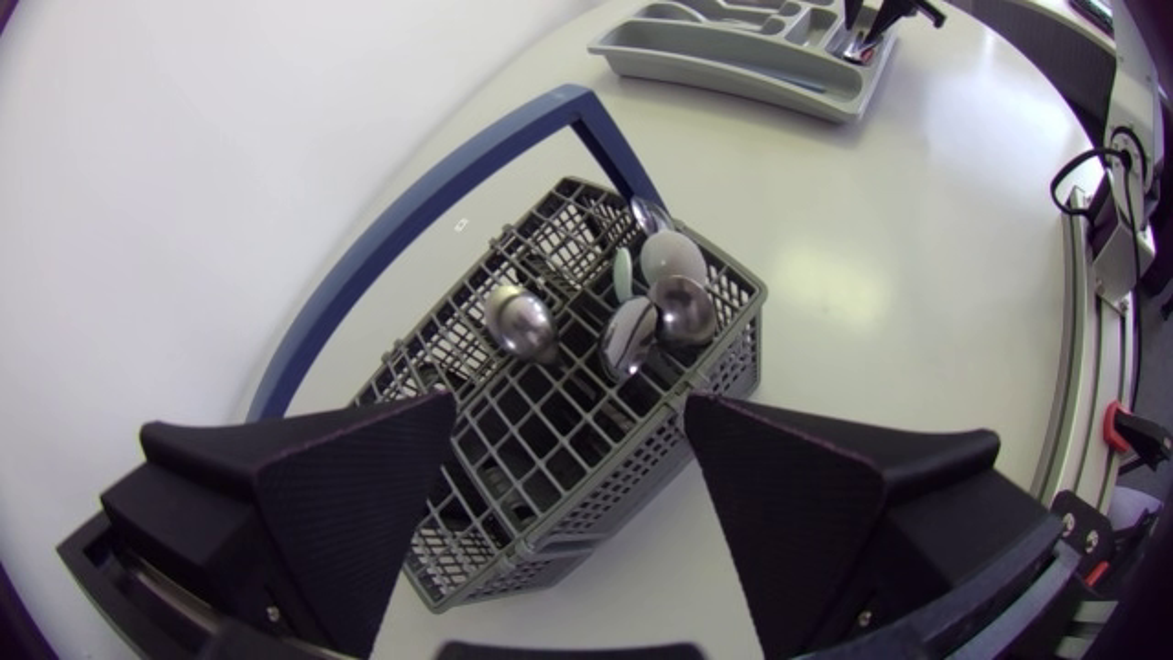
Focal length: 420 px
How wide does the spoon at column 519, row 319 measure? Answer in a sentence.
The spoon at column 519, row 319 has a width of 3.1 cm.
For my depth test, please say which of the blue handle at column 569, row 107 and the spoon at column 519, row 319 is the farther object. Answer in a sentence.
Out of the blue handle at column 569, row 107 and the spoon at column 519, row 319, the one further from the camera is the spoon.
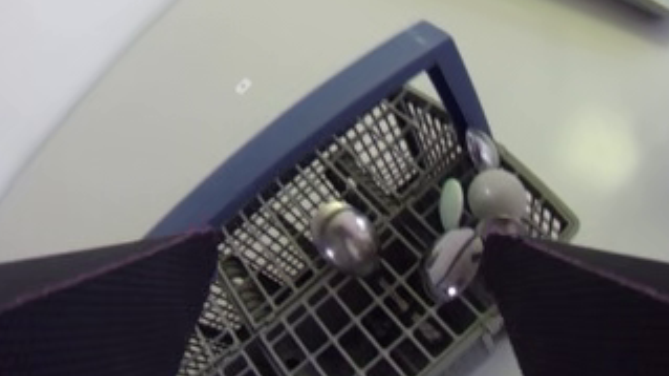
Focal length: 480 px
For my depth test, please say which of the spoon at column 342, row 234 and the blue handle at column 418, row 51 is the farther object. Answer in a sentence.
Out of the spoon at column 342, row 234 and the blue handle at column 418, row 51, the one further from the camera is the spoon.
